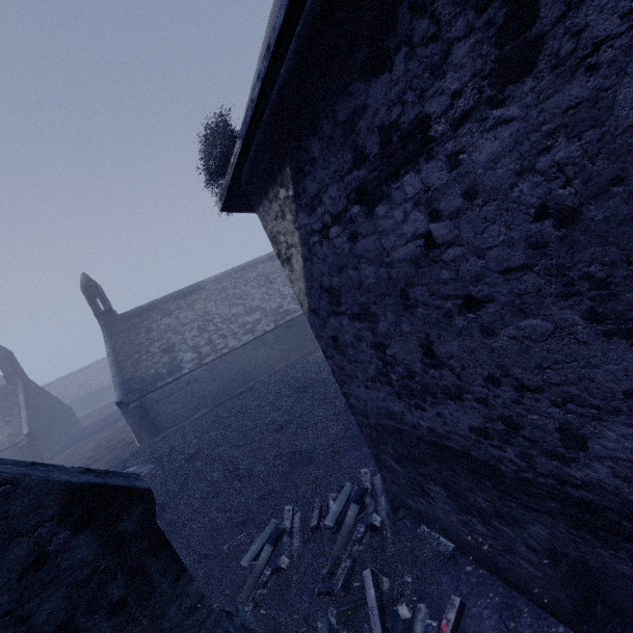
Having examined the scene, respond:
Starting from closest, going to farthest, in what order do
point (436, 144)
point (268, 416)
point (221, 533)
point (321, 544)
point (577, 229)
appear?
point (577, 229)
point (436, 144)
point (321, 544)
point (221, 533)
point (268, 416)

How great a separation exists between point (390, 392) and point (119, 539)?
11.8 ft

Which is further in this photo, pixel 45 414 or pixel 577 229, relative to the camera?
pixel 45 414

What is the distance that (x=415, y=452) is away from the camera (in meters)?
5.16

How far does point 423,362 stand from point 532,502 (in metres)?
1.79

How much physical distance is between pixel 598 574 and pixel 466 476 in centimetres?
161

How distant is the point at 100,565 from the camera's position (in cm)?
258

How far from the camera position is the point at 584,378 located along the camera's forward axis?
7.98ft

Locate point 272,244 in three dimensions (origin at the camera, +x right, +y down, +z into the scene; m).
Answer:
(-0.83, -1.36, 6.32)

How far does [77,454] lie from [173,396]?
13.5m

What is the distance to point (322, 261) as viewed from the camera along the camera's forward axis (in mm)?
4924

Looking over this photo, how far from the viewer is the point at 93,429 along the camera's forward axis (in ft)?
127

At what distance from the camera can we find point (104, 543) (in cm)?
261

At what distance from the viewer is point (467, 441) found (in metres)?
3.94

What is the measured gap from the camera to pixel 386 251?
3.59 metres

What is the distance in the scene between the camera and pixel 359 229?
383 cm

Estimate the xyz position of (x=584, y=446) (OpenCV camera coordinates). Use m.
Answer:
(2.16, 1.05, 2.69)

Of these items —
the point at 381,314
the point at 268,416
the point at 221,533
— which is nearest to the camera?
the point at 381,314

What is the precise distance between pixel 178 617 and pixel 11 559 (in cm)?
140

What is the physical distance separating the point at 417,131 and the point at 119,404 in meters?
24.1

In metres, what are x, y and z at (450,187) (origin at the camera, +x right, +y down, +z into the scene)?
(1.05, -1.01, 2.60)

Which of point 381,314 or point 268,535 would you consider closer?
point 381,314
